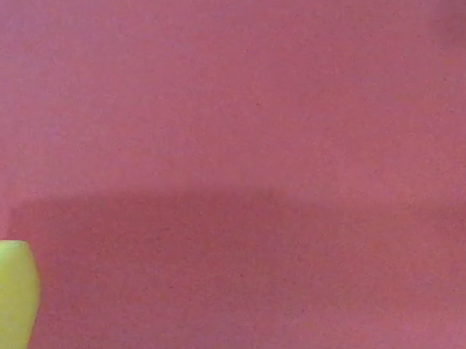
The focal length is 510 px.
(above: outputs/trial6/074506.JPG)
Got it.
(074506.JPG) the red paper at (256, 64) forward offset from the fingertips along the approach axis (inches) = 0.6
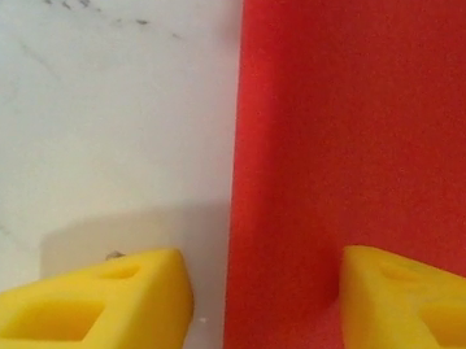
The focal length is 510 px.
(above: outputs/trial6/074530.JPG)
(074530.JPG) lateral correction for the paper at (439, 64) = right
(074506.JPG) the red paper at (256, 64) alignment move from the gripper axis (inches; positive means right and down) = [+0.0, -1.4]
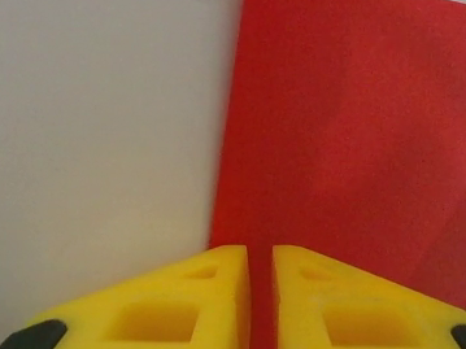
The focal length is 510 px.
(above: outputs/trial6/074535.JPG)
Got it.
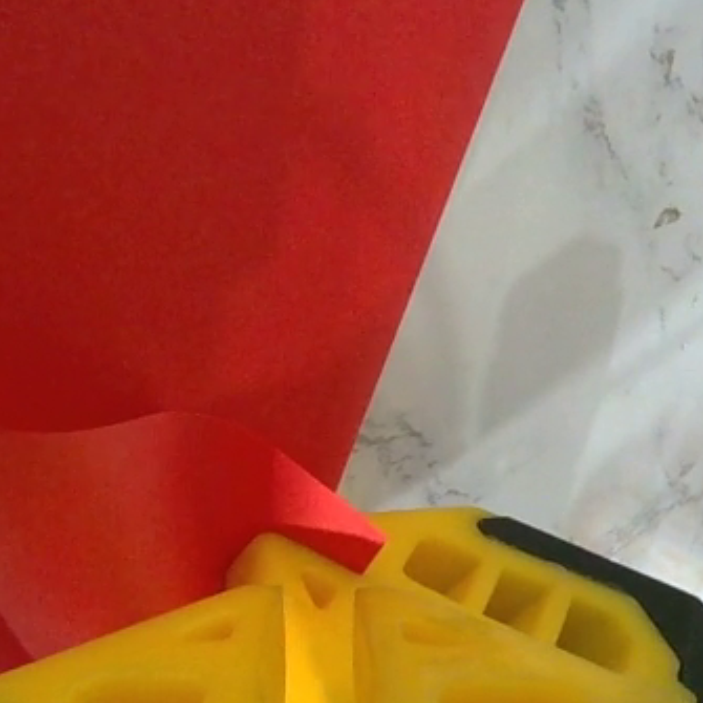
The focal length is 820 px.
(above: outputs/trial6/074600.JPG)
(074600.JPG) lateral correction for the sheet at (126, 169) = left
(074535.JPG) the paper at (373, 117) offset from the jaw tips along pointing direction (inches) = 1.0
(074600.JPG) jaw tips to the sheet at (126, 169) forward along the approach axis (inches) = 0.9
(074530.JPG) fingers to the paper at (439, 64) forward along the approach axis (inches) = 0.8
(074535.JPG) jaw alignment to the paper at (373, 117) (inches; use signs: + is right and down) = [+0.9, -0.8]
